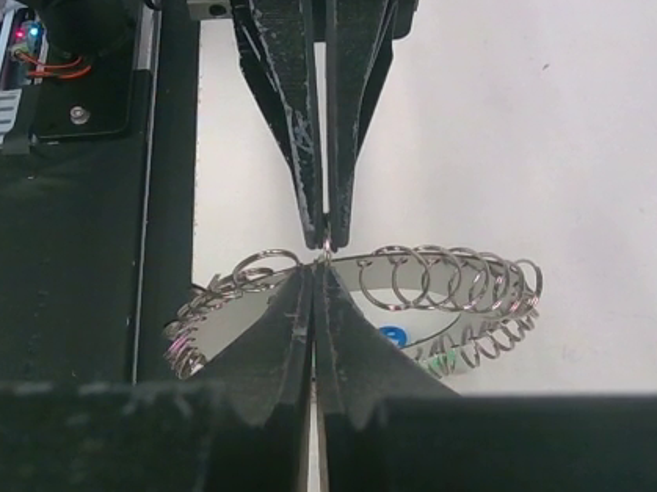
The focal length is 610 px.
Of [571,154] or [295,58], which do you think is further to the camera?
[571,154]

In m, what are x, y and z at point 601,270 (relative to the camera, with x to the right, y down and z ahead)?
(0.175, 0.015, 0.396)

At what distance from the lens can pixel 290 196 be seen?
0.424 meters

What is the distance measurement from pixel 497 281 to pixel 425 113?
0.261 m

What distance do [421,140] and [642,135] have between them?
6.30 inches

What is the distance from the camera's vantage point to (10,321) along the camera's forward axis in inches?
14.98

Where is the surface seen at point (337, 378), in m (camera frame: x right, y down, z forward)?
(0.001, 0.018, 0.084)

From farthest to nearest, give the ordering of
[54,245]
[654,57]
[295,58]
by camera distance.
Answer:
[654,57]
[54,245]
[295,58]

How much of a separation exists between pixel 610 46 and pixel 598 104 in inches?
2.45

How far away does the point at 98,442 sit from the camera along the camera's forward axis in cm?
3.2

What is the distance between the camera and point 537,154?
434 millimetres

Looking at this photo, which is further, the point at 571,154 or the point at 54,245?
the point at 571,154

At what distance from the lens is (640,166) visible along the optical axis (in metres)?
0.429

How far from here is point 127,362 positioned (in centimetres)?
37.3

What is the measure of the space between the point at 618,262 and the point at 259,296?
0.289 m

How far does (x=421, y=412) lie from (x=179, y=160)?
43.0 cm

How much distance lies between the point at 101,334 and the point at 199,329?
0.188 meters

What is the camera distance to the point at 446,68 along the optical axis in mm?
471

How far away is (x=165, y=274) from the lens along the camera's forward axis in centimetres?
40.2

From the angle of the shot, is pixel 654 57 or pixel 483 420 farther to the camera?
pixel 654 57

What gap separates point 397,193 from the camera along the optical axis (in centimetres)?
42.2

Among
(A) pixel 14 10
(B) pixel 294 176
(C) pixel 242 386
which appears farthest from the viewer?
(A) pixel 14 10

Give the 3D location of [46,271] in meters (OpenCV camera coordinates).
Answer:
(-0.183, 0.017, 0.394)
